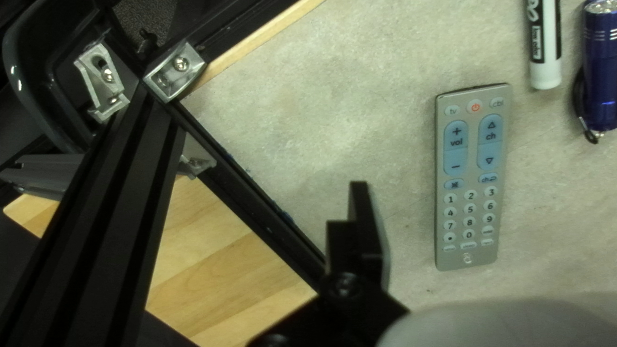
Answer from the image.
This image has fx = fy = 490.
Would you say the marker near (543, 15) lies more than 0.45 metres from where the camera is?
no

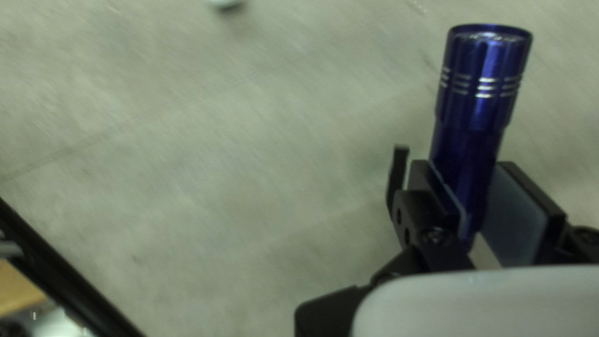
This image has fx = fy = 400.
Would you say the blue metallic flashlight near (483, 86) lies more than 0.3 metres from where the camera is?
no

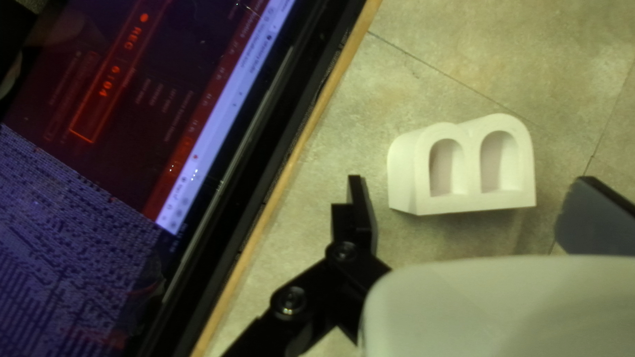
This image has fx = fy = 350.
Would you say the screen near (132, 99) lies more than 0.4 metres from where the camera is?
no

